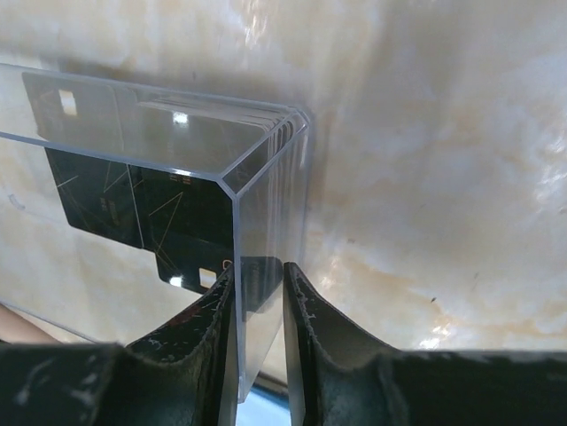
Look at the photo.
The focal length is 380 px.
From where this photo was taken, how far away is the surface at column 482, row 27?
About 10.4cm
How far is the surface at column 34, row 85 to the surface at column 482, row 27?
About 19.7cm
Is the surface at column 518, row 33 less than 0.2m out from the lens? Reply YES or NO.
YES
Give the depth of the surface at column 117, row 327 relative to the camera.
About 30.4cm
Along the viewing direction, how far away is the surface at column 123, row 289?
About 26.6cm
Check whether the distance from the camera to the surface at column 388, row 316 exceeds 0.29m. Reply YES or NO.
NO
